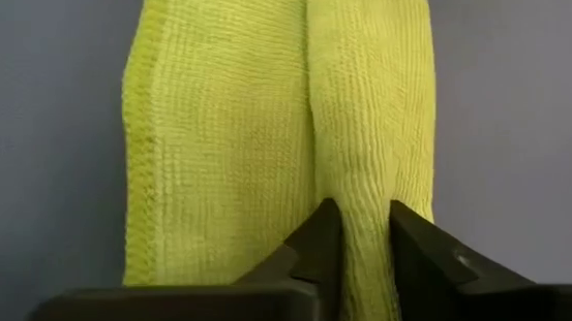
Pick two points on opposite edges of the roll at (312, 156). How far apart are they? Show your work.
Real size ≈ 9.6 cm
Edge pixels: (126, 156), (432, 156)
Apparent size = 432 - 126 = 306 px
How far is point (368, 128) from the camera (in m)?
0.101
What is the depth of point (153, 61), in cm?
9.3
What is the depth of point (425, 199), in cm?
11.7
